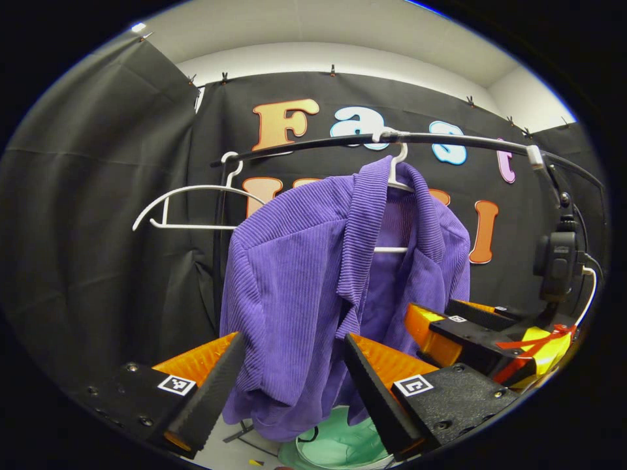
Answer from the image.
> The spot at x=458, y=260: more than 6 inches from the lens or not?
yes
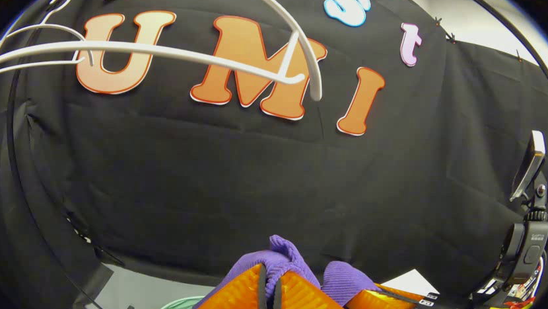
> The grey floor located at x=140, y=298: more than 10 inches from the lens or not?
yes
